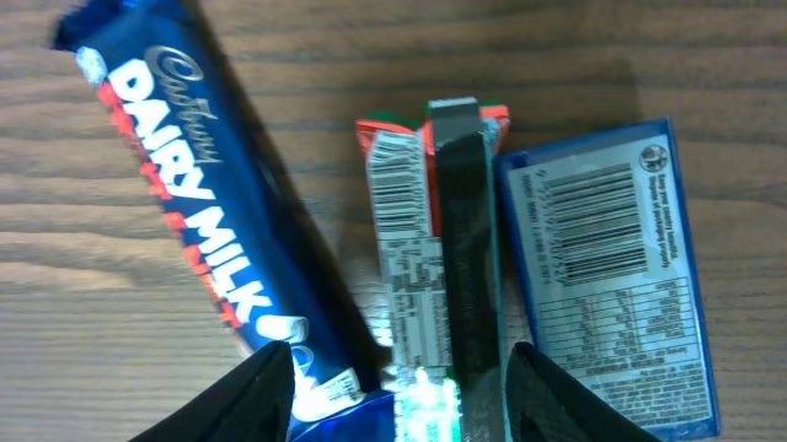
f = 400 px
The larger dark blue wrapper near [135, 41]: how far in front of the fingers, along the direction the hand points (cm)? Digits only. 3.9
What advance is still needed to bring the fingertips level with the blue packet near [592, 188] (cm)? Digits only. 1.3
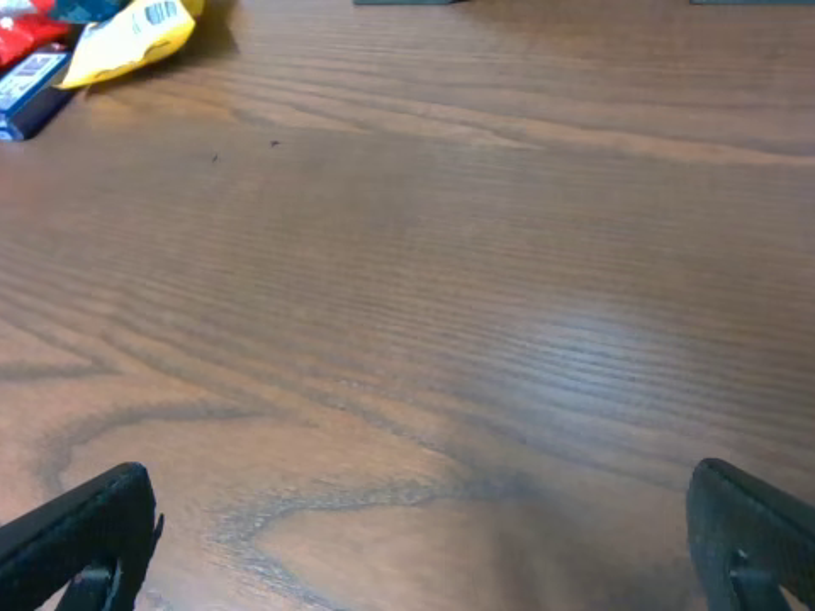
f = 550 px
The yellow packet near [143, 34]: how far in front of the fingers, along the direction the hand points (cm)? Digits only. 33.9
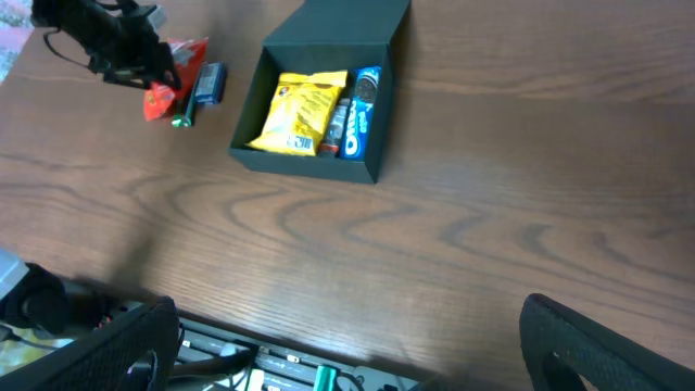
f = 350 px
The blue packet near [353, 148]: how far in front of the fingers, along the direction the hand points (cm)? Digits only. 38.6
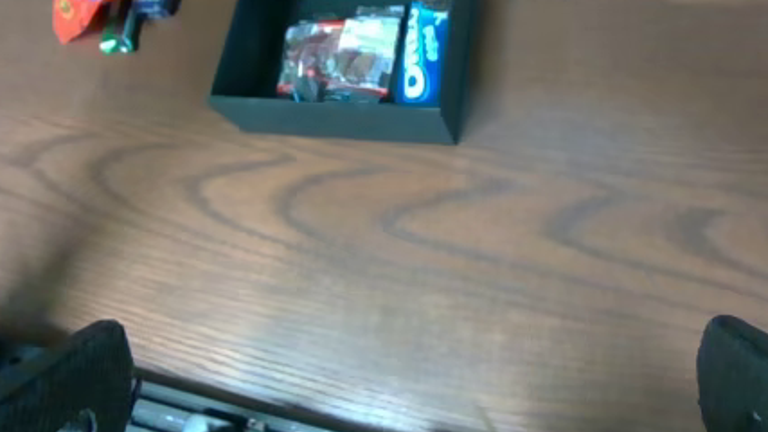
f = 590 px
The blue packet near [425, 36]: how far in front of the fingers, along the direction the hand points (cm)? Digits only. 41.5
